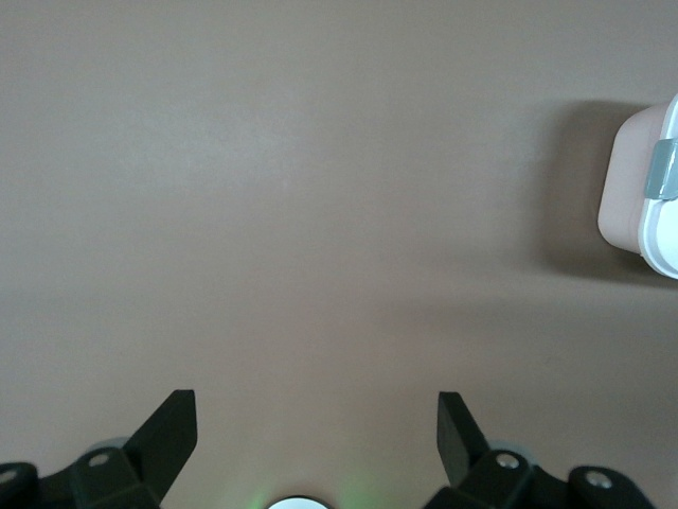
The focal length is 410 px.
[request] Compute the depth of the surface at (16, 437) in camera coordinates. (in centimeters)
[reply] 68.7
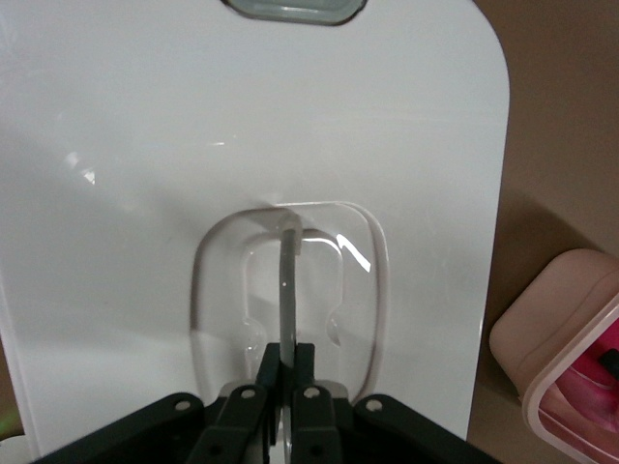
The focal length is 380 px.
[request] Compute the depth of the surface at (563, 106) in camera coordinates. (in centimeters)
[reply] 44.7
